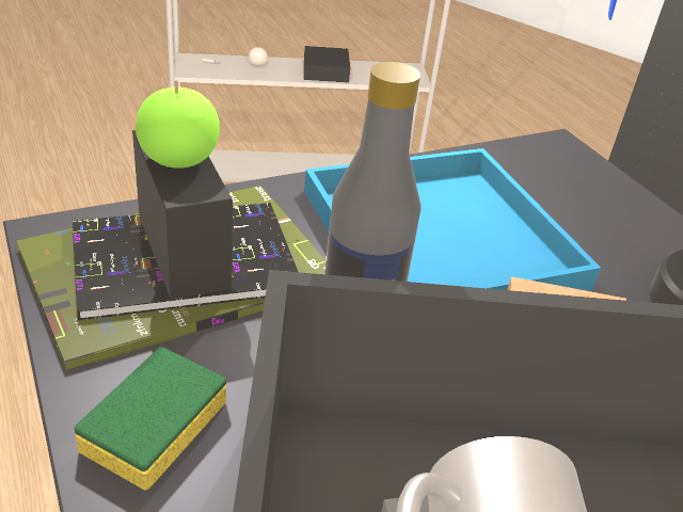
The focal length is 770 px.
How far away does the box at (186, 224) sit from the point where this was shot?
Around 56.1cm
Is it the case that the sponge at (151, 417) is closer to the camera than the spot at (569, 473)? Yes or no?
No
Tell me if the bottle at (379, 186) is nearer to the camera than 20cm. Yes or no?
No
